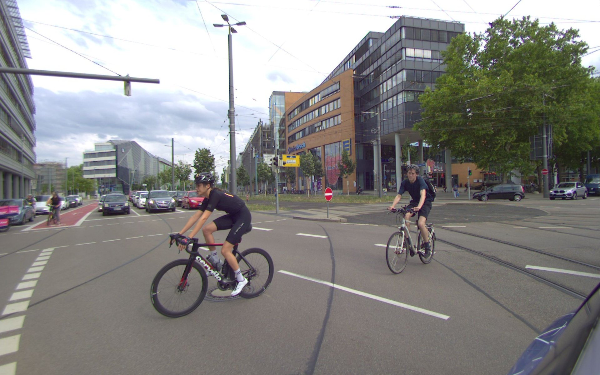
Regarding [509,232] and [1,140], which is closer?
[509,232]

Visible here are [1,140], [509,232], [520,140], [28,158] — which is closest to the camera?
[509,232]

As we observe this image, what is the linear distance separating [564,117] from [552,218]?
30867 mm

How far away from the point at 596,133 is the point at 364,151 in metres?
33.4

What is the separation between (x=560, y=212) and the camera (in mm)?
15029

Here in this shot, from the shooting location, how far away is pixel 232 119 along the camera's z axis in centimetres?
2423

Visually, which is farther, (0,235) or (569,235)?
(0,235)

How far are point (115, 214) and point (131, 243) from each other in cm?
1414

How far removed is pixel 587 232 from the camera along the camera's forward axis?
9360 millimetres

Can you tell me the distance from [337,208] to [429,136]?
23.9m

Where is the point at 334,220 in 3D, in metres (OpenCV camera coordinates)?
(1.66, 1.54, 13.46)

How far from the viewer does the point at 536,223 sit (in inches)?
455

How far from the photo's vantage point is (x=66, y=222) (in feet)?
56.7

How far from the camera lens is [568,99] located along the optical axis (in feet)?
109

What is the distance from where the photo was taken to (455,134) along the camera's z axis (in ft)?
126

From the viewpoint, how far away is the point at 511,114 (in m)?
34.9

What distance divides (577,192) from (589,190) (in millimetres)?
2928

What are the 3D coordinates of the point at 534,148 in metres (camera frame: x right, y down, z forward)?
(26.38, -3.81, 34.32)

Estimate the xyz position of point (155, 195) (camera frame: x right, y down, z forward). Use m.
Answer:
(-10.77, 0.84, 23.82)

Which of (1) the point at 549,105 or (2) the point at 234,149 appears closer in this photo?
(2) the point at 234,149

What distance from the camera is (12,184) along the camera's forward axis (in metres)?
44.3

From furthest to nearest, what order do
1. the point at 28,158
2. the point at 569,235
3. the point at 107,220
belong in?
the point at 28,158 → the point at 107,220 → the point at 569,235

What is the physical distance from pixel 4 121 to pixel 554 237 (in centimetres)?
4731
